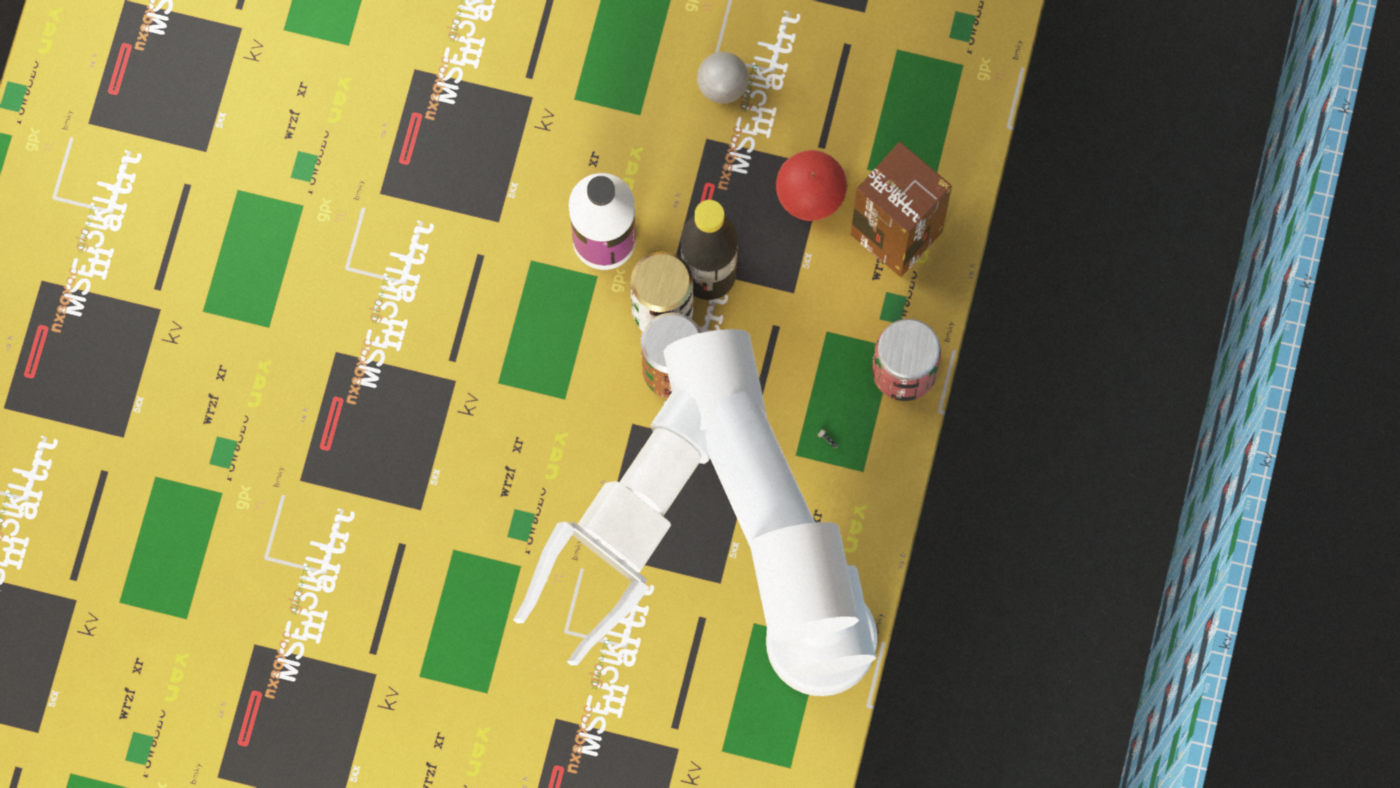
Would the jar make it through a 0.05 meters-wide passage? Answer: No
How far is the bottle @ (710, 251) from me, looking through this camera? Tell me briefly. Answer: About 4.45 meters.
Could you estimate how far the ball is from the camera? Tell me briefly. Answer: Estimated at 4.61 meters.
